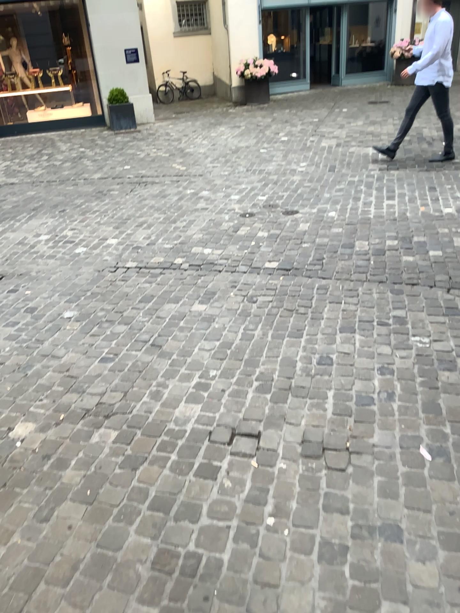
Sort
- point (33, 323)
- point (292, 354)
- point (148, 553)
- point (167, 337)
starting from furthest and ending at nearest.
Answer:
1. point (33, 323)
2. point (167, 337)
3. point (292, 354)
4. point (148, 553)

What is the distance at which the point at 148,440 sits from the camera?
2.26 meters

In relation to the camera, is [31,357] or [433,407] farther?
[31,357]

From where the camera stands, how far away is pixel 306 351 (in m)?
2.82

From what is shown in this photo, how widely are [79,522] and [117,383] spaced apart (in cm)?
89

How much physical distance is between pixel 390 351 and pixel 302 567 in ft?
4.65

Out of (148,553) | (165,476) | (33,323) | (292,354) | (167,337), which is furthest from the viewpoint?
(33,323)

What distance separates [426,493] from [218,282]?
2221mm

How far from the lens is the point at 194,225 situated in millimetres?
4898

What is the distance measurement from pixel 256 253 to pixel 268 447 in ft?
7.46

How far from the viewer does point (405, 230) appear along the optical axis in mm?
4391

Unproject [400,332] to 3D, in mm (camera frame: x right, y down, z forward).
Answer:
(996, 192, 2947)

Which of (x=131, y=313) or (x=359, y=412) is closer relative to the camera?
(x=359, y=412)

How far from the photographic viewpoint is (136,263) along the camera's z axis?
421 centimetres

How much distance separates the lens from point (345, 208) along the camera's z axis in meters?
4.92

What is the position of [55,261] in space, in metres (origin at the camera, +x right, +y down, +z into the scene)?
(-1.52, -0.34, 4.43)

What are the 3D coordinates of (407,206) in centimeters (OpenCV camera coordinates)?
(171, -90, 485)

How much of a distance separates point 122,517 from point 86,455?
16.3 inches

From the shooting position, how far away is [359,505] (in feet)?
6.11

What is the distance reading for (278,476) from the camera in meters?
2.02

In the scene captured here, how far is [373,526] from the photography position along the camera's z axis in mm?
1777

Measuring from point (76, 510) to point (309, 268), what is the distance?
252 cm

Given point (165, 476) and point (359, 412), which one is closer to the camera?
point (165, 476)
